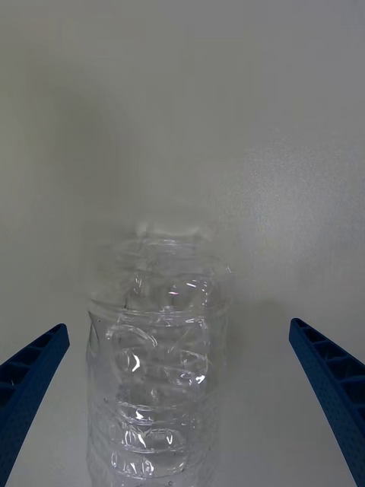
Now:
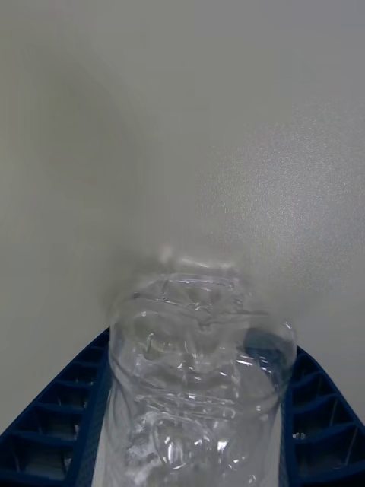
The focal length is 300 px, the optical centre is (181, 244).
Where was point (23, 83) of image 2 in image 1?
[54, 82]
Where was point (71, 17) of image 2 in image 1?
[96, 33]
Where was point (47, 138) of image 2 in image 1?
[69, 128]
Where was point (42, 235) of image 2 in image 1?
[59, 208]
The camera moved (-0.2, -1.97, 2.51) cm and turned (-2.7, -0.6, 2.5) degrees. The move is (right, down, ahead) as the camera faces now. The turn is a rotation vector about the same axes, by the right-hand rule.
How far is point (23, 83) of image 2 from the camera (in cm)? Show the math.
Same point in image 1: (54, 82)
Lens distortion: small
Corrected for the turn = (54, 82) rotated by (2.7, 0.6, -2.5) degrees = (47, 70)
Disparity in x = 47 - 23 = 24 px
Pixels from centre = 47 - 181 = -134 px
Depth = (focal length · move right - pixels from centre · move ahead) / disparity = (300 · (-0.2) - (-134) · 2.51) / 24 = (-60 - (-336.34)) / 24 = 276.34 / 24 = 11.5 cm
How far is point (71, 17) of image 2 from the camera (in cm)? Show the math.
Same point in image 1: (96, 33)
Lens distortion: small
Corrected for the turn = (96, 33) rotated by (2.7, 0.6, -2.5) degrees = (87, 16)
Disparity in x = 87 - 71 = 16 px
Pixels from centre = 87 - 181 = -94 px
Depth = (focal length · move right - pixels from centre · move ahead) / disparity = (300 · (-0.2) - (-94) · 2.51) / 16 = (-60 - (-235.94)) / 16 = 175.94 / 16 = 11.0 cm
